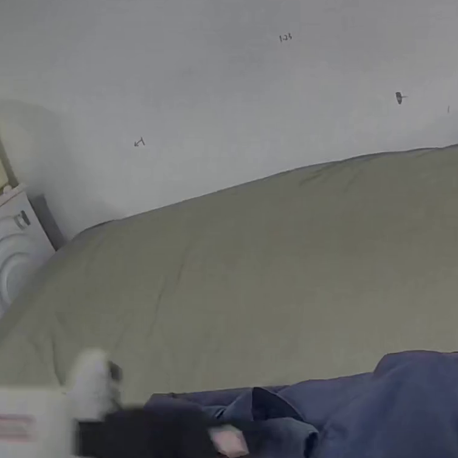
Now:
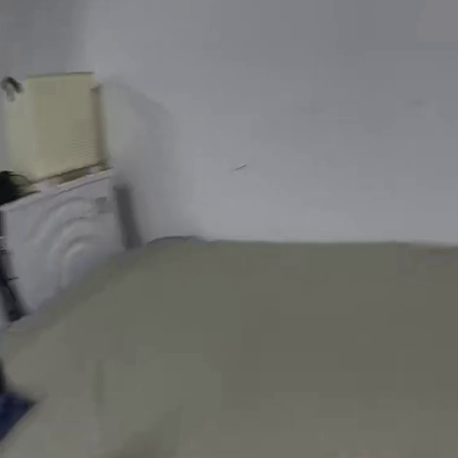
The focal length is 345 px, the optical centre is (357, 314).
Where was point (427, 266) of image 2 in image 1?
[322, 182]
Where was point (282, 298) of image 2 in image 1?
[192, 243]
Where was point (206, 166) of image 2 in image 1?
[106, 151]
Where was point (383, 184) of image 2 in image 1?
[270, 120]
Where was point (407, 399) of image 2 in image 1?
[300, 288]
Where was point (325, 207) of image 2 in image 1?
[223, 156]
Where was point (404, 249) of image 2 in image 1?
[302, 173]
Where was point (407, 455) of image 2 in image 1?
[302, 330]
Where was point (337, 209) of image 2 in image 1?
[234, 154]
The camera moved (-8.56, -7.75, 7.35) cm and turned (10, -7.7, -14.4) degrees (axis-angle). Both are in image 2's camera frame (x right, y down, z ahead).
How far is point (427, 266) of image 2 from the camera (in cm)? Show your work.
In image 1: (322, 182)
Lens distortion: too large to triangulate
Depth ≈ 92.7 cm
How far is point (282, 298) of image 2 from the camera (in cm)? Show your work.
In image 1: (192, 243)
Lens distortion: too large to triangulate
Depth ≈ 75.3 cm
